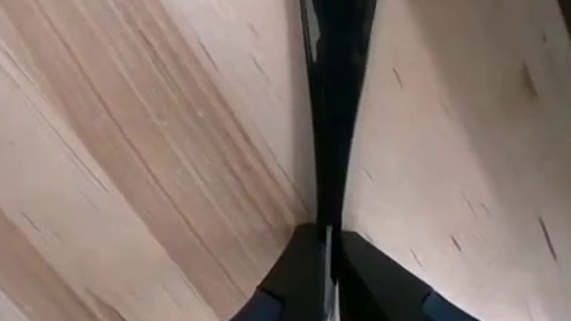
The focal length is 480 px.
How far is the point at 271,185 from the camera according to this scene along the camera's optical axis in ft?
0.301

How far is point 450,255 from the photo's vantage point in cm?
9.7

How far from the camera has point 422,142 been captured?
0.282 ft

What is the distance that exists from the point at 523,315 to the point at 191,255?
73 millimetres

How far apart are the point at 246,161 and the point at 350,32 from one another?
30mm

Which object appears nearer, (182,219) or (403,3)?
(403,3)

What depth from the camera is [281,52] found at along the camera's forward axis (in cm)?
8.1

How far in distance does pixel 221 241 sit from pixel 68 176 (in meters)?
0.032

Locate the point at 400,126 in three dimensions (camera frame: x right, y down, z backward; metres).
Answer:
(0.021, -0.006, -0.085)

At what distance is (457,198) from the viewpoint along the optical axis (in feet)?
0.297

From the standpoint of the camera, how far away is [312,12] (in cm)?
7.5

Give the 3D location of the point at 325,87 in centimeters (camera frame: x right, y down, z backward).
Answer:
(0.7, -1.2, -8.0)

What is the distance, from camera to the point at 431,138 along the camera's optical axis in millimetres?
86

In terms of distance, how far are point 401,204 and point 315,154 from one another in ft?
0.065

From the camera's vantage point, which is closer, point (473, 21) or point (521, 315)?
point (473, 21)

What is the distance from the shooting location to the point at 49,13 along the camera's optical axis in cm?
8.0

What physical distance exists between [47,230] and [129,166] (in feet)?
0.080

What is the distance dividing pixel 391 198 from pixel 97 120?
0.187 ft

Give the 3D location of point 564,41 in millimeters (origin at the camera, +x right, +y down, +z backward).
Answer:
(46, -19, -76)

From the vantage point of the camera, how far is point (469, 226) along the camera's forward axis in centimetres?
9.4

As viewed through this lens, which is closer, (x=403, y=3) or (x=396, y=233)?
(x=403, y=3)
